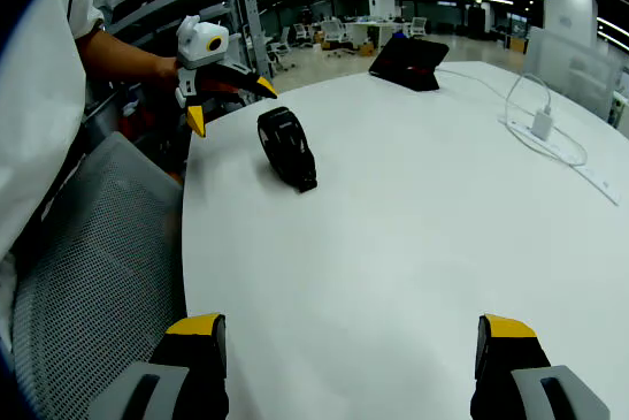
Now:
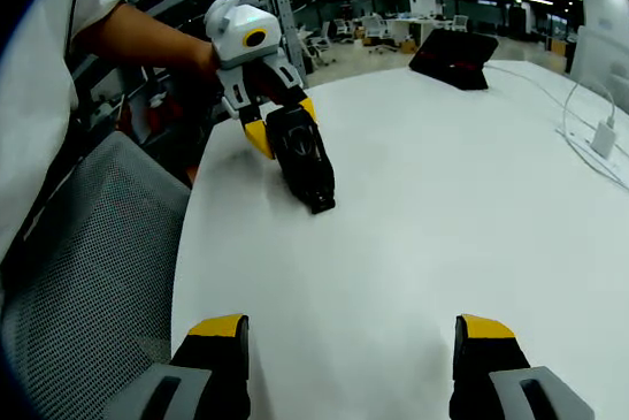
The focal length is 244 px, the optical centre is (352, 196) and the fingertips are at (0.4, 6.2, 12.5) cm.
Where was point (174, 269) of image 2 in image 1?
[176, 256]
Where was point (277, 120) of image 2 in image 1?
[267, 119]
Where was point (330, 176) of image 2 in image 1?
[312, 164]
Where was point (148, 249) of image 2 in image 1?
[151, 237]
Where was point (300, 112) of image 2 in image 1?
[288, 113]
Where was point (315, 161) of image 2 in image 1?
[300, 152]
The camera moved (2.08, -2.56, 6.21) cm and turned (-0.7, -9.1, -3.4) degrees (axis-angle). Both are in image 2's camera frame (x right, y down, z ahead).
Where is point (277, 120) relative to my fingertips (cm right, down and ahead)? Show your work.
Match in image 1: (267, 119)
Lens distortion: too large to triangulate
Depth by eye ≈ 21.9 cm
Right of the camera ≈ -7.2 cm
Down from the camera ≈ -7.4 cm
From the fingertips = (right, down, depth) - fingertips = (-7.2, -7.4, 21.9) - (0.4, 6.2, 12.5) = (-7.6, -13.6, 9.4) cm
Between the fingers? no
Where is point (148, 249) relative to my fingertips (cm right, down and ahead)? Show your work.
Match in image 1: (151, 237)
Lens distortion: too large to triangulate
Depth by eye ≈ 20.4 cm
Right of the camera ≈ -23.5 cm
Down from the camera ≈ 6.1 cm
From the fingertips = (right, down, depth) - fingertips = (-23.5, 6.1, 20.4) - (0.4, 6.2, 12.5) = (-23.9, -0.1, 7.9) cm
Between the fingers? no
